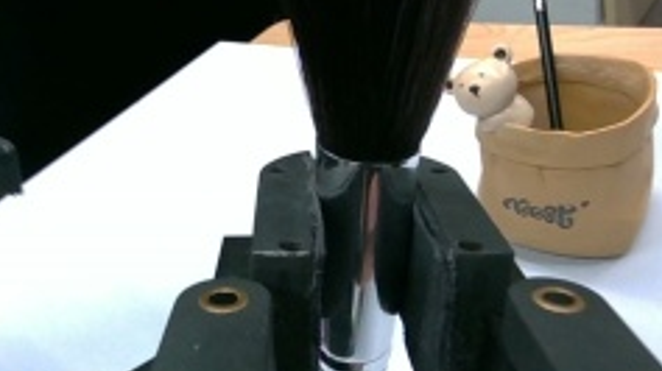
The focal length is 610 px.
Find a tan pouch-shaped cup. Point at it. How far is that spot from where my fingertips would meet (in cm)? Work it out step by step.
Where the fingertips would meet: at (348, 202), depth ~ 11.2 cm
Tan pouch-shaped cup: at (565, 177), depth ~ 26.3 cm
Ahead = object depth - fingertip depth = 26.3 - 11.2 = 15.1 cm
Right of the fingertips ~ 10.6 cm
Down from the fingertips ~ -0.2 cm
Distance = sqrt(ahead**2 + right**2 + down**2) = sqrt(15.1**2 + 10.6**2 + (-0.2)**2) = 18.5 cm
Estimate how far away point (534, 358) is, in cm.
6.2
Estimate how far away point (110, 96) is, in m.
1.463
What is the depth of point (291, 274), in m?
0.070
